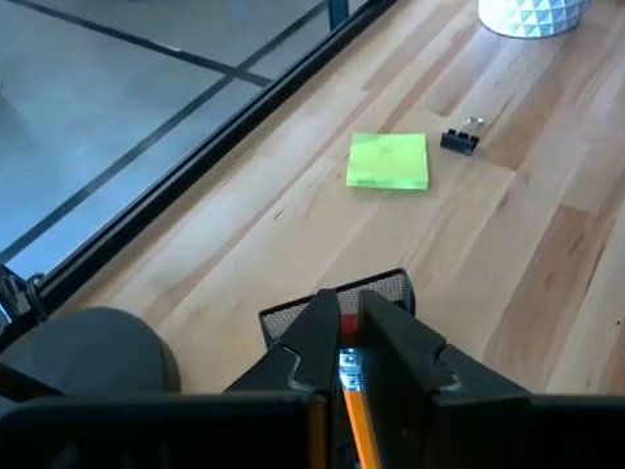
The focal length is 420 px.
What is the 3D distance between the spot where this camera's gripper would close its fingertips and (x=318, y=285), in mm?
240

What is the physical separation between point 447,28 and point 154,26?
2.77 metres

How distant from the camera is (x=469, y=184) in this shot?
0.39 m

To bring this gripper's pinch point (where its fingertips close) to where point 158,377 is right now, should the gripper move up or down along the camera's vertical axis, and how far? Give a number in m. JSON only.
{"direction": "down", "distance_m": 0.079}

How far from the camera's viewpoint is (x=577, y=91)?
44.7 cm

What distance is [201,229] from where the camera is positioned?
0.41m

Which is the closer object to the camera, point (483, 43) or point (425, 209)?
point (425, 209)

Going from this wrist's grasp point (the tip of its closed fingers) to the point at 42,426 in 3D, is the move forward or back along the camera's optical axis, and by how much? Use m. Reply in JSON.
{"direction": "back", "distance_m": 0.074}

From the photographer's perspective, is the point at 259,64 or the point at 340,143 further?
the point at 259,64

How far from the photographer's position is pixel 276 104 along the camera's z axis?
505 mm

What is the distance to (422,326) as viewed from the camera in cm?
8.3

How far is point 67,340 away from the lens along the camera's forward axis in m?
0.32

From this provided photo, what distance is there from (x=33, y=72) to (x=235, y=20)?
1310 mm

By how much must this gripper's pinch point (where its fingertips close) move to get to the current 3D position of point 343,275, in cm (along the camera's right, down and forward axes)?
(1.4, 1.4, 24.2)

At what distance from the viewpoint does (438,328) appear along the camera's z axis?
310 millimetres

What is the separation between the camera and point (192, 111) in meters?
2.14

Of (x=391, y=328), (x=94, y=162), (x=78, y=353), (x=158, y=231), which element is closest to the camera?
(x=391, y=328)

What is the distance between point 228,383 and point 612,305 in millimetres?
285

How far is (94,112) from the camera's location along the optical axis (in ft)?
7.47

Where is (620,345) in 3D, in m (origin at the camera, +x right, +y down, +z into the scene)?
(0.210, 0.076, 0.282)

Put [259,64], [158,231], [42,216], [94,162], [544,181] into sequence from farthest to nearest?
[259,64] → [94,162] → [42,216] → [158,231] → [544,181]

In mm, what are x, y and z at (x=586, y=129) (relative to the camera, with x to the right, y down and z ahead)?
(271, -104, 411)

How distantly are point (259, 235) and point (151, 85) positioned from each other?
2.30m

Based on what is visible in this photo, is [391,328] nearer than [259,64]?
Yes

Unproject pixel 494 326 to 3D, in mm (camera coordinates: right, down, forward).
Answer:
(133, 67, 305)

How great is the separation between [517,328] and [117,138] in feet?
7.14

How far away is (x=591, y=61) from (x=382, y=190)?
30.6 centimetres
